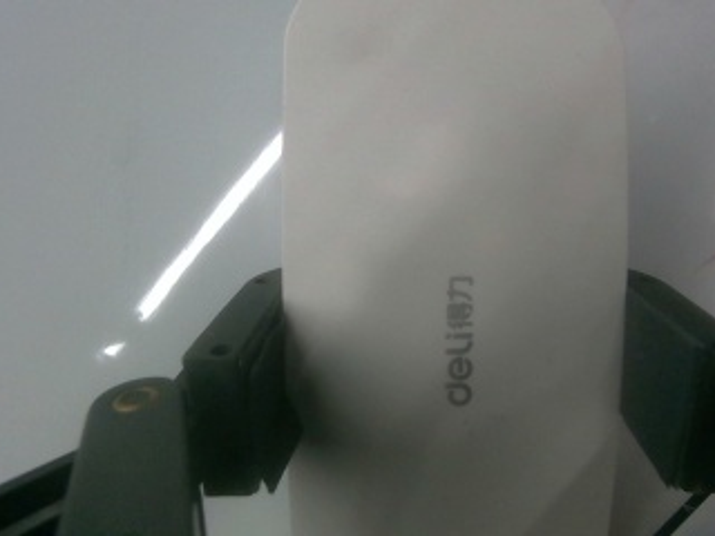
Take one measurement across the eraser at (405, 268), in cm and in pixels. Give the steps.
True size ≈ 5.8 cm
Edges: (282, 268), (624, 268)
Size in the image = 624 - 282 = 342 px
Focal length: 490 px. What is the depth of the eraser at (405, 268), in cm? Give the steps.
Depth = focal length * true size / size in the image = 490 * 5.8 / 342 = 8.3 cm
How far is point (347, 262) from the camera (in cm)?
8.1
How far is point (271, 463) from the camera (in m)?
0.076
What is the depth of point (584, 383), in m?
0.084
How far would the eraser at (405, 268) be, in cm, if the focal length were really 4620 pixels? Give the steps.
Depth = focal length * true size / size in the image = 4620 * 5.8 / 342 = 78.4 cm
